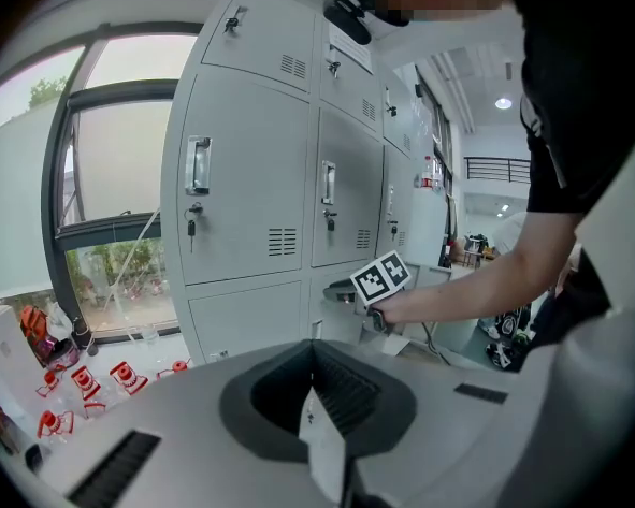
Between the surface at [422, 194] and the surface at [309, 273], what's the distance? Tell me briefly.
Looks like 723 mm.
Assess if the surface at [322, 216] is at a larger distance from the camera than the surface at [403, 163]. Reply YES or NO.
NO
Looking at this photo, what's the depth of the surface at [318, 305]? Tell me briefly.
Approximately 465 mm.
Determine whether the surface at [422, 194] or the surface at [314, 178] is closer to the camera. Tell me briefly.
The surface at [314, 178], I think.
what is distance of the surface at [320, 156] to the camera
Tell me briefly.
That's 371 mm.
